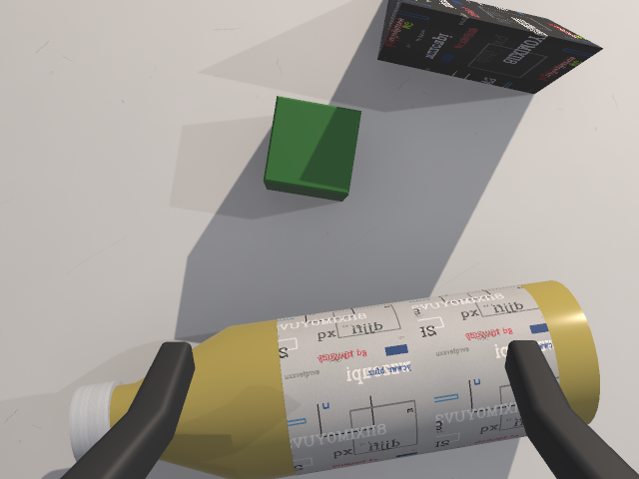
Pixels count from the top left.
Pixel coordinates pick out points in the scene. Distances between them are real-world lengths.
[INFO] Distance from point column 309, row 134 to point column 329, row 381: 9.2cm
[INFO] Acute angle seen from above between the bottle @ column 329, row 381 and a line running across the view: 7 deg
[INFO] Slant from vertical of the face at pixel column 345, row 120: 90 deg
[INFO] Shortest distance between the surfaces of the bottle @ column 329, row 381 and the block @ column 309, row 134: 4.4cm
